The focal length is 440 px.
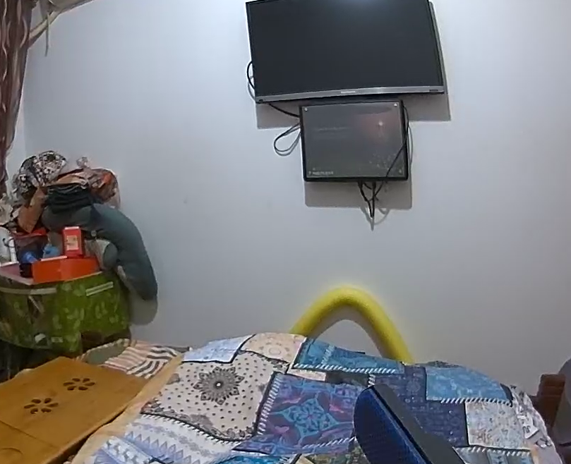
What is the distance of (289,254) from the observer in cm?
173.7

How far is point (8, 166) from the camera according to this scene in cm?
194.0

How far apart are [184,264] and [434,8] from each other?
4.971ft

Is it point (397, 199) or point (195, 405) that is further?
point (397, 199)

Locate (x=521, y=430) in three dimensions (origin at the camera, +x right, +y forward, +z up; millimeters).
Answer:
(475, 678, -346)

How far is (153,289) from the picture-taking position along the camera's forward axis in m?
1.864

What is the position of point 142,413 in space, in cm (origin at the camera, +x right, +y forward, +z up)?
(-26.3, 75.5, -35.2)

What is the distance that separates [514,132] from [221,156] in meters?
1.187

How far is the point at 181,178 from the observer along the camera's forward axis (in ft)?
6.010

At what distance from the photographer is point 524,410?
0.775 metres

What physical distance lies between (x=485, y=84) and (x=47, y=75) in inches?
82.62

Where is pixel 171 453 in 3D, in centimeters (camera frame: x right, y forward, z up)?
(-18.2, 66.3, -38.1)

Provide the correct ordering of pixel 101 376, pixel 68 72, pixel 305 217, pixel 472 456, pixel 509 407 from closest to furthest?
pixel 472 456, pixel 509 407, pixel 101 376, pixel 305 217, pixel 68 72

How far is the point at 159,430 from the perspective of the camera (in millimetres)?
704

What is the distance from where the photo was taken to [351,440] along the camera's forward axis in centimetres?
65.1

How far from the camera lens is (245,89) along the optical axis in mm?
1717

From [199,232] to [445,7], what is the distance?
1402 millimetres

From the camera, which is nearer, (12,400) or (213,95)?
(12,400)

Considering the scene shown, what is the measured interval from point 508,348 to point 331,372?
1.019 meters

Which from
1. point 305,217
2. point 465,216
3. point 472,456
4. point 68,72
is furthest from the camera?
point 68,72

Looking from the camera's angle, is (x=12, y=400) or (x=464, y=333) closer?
(x=12, y=400)

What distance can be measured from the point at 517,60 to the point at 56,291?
2.020 meters

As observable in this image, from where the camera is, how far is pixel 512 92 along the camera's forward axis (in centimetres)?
144.6
